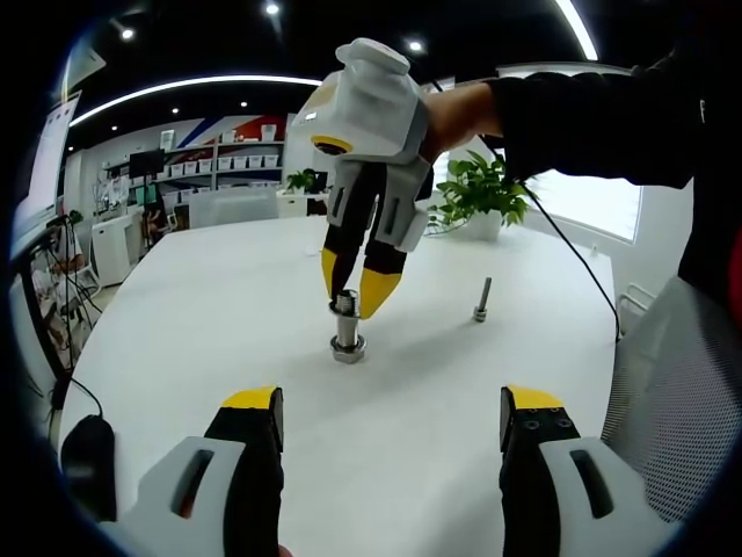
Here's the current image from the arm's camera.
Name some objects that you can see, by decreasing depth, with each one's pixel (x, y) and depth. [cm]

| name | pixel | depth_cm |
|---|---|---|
| white storage bin | [268, 131] | 409.6 |
| white storage bin | [224, 163] | 378.8 |
| green potted plant | [305, 180] | 311.9 |
| green potted plant | [479, 197] | 82.3 |

